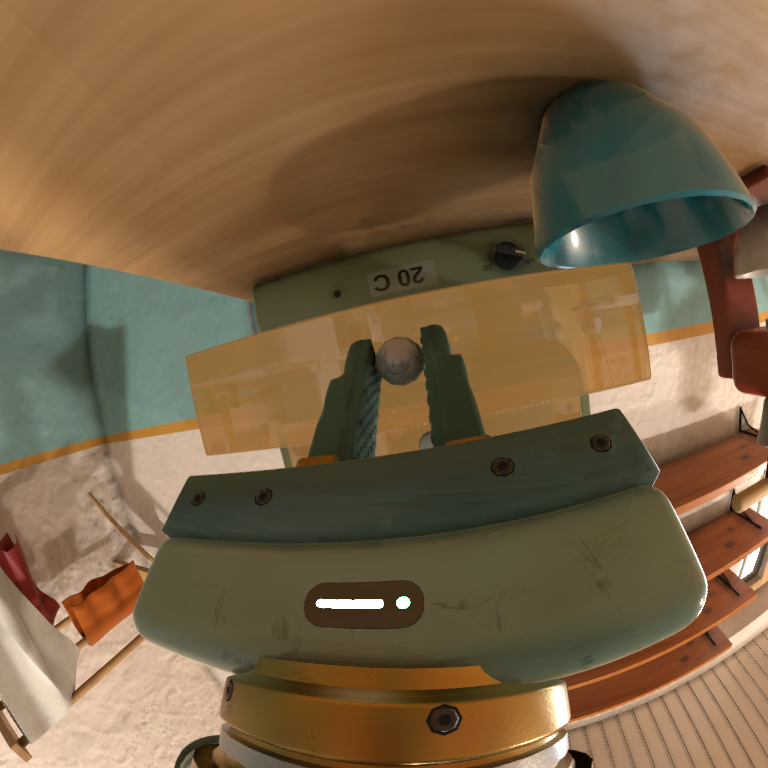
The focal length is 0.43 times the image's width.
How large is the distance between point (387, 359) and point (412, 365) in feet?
0.035

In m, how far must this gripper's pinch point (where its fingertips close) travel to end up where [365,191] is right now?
0.107

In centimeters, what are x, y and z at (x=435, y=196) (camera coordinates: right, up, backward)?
(3.5, 12.8, -19.7)

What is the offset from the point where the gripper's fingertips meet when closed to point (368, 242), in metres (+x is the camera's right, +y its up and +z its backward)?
(-0.021, 0.107, -0.114)

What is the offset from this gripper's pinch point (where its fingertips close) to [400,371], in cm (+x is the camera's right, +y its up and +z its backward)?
(-0.1, -1.0, 1.7)

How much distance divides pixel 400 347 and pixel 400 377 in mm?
12

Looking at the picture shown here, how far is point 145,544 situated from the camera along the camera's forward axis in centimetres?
76.5

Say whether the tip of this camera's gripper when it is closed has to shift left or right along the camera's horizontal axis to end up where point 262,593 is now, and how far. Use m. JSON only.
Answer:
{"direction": "left", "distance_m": 0.028}

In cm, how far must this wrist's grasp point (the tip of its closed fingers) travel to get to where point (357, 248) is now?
16.6

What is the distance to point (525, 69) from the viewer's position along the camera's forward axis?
79 mm

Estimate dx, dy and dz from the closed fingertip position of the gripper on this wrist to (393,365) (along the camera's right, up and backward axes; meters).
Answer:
(-0.004, -0.008, 0.017)

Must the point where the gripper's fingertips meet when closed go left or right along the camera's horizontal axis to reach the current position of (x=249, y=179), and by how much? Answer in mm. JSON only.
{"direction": "left", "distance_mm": 76}

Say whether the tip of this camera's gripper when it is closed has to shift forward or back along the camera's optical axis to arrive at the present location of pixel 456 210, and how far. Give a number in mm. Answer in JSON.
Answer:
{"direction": "forward", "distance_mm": 73}

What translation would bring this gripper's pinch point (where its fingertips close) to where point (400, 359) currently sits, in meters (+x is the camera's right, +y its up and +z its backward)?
(-0.001, -0.005, 0.018)

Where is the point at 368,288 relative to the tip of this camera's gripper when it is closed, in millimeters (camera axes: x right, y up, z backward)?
(-21, 69, -130)

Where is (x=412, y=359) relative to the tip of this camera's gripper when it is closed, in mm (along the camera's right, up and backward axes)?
(4, -5, 18)

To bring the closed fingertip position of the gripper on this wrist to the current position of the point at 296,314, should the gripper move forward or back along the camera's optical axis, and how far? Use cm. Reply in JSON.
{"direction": "forward", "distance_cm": 14.3}

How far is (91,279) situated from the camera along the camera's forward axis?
714mm

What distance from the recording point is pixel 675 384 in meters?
0.493
